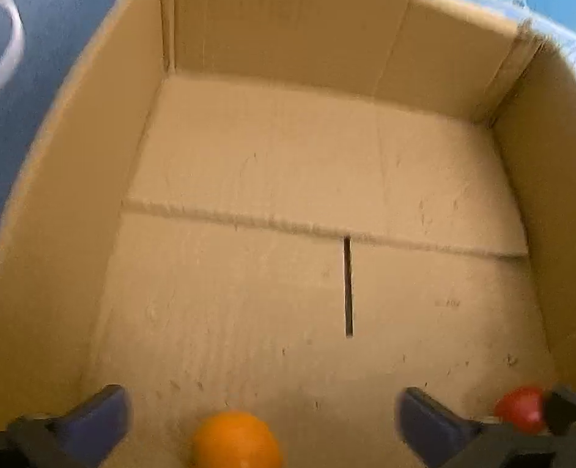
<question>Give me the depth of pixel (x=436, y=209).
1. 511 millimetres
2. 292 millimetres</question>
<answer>2. 292 millimetres</answer>
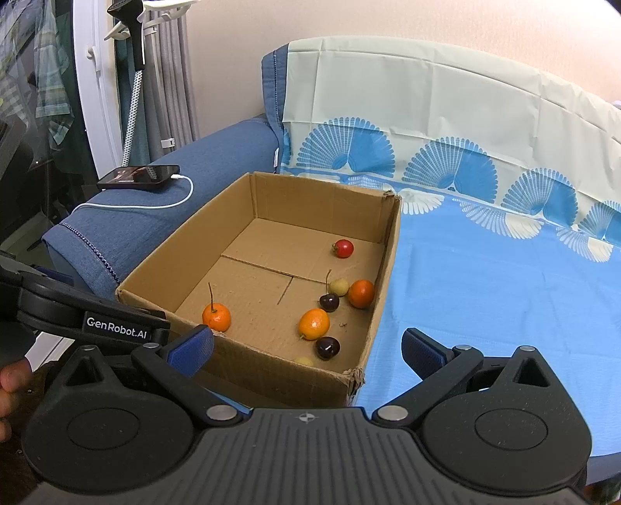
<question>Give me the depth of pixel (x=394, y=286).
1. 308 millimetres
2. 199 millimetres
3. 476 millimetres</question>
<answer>3. 476 millimetres</answer>
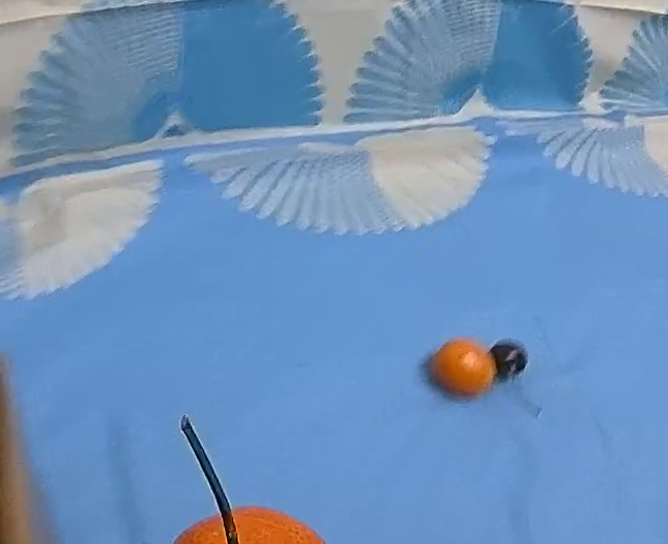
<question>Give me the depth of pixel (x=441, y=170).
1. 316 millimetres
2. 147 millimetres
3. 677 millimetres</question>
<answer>3. 677 millimetres</answer>
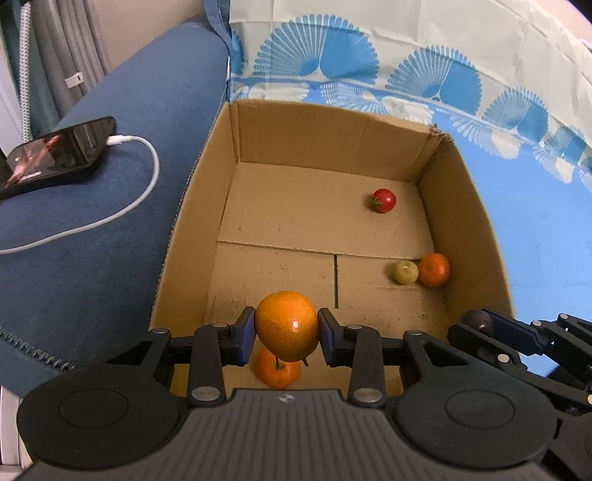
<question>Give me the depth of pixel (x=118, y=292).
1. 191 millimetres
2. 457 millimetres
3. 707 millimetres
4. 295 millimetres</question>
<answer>1. 191 millimetres</answer>
